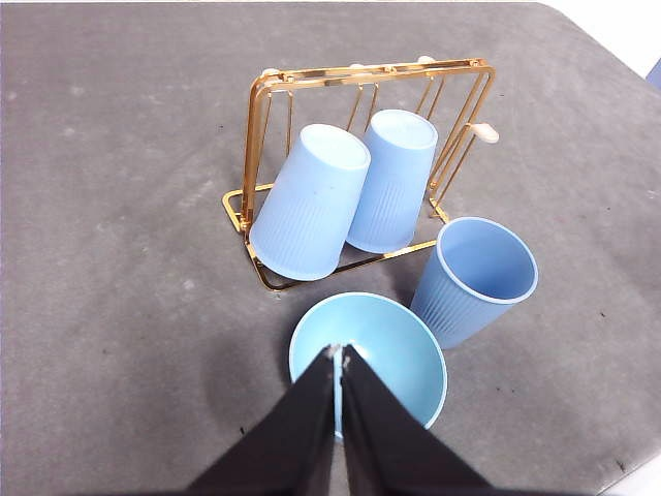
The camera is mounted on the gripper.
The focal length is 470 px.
Is distance camera to pixel (67, 348) smaller than 20 cm? Return a boolean.
false

how far away is pixel (115, 392) from the camera in this shot
Measure in centimetres.
35.2 cm

How far apart, point to point, are pixel (324, 199) and pixel (523, 307), in centimetres?
26.8 cm

Is it the case that pixel (615, 251) lies farther from the camera than pixel (324, 199)? Return a boolean.
true

